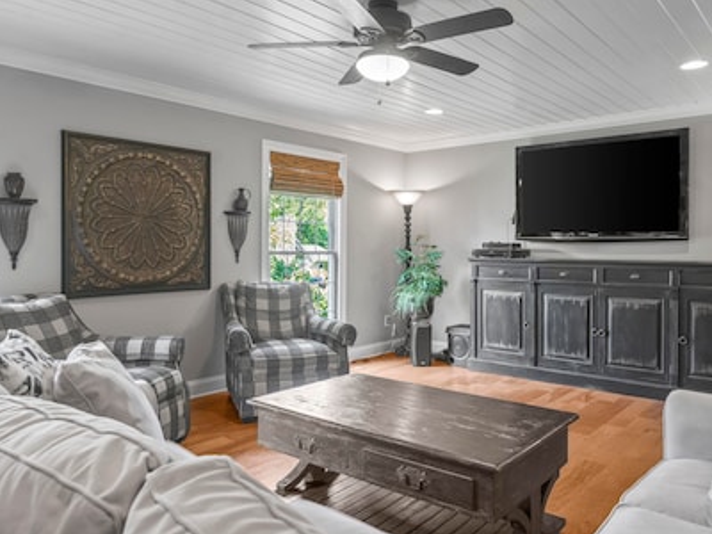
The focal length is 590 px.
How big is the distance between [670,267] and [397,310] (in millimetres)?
2748

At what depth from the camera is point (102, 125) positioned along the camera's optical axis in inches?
159

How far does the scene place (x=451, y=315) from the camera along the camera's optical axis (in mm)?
6261

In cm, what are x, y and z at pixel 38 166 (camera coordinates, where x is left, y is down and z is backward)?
(198, -63, -377)

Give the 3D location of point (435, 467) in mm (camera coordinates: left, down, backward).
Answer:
(-288, 716, -2128)

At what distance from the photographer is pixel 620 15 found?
2.83m

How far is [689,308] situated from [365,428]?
316cm

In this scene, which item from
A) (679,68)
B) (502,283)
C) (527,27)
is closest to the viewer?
(527,27)

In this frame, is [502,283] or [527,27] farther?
[502,283]

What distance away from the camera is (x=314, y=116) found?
5135 mm

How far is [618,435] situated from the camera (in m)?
3.66

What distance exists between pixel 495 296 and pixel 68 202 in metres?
3.51

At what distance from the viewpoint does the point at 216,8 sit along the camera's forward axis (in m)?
2.82

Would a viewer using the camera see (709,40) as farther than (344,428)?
Yes

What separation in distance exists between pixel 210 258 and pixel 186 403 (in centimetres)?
143

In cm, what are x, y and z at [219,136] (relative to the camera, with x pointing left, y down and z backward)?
(108, -104, -471)

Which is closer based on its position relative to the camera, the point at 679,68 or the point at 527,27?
the point at 527,27

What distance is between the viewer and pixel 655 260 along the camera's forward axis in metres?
4.63

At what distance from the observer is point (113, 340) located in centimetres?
366

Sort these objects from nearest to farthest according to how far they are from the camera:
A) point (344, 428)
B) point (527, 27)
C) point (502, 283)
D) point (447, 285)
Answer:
point (344, 428) → point (527, 27) → point (502, 283) → point (447, 285)

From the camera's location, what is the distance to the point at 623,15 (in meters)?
2.83

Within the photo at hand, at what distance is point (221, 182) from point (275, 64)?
131 cm

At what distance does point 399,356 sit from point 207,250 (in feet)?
8.17
